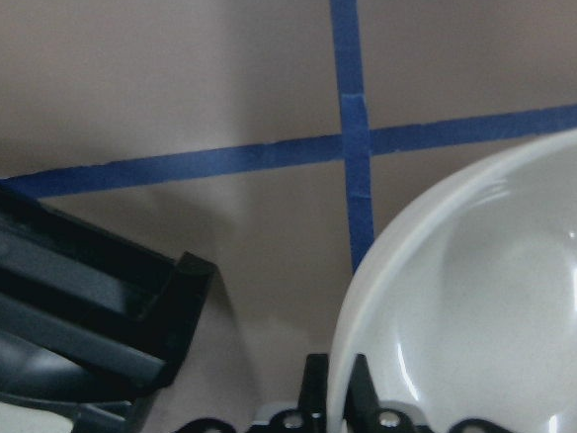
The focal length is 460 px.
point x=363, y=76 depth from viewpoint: 17.1 centimeters
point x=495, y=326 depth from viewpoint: 18.2 centimeters
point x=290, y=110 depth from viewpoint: 17.2 centimeters
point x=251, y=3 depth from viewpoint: 16.3 centimeters
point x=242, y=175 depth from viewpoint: 17.5 centimeters
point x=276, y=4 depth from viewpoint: 16.4 centimeters
